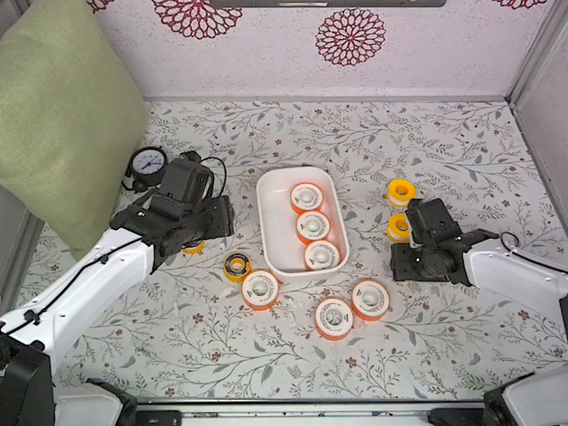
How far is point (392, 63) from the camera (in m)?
1.22
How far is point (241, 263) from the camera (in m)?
0.94
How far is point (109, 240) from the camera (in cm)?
56.5
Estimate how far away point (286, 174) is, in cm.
101.0
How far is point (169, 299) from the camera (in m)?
0.90
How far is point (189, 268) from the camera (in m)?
0.95
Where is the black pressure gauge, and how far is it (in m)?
(148, 166), 1.074 m
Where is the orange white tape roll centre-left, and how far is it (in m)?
(260, 289), 0.910 m
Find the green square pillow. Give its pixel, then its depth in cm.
(58, 139), 81.7 cm
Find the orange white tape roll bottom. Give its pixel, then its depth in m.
(333, 318), 0.879 m
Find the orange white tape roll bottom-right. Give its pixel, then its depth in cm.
(370, 298), 90.3 cm
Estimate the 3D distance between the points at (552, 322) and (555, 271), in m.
0.44
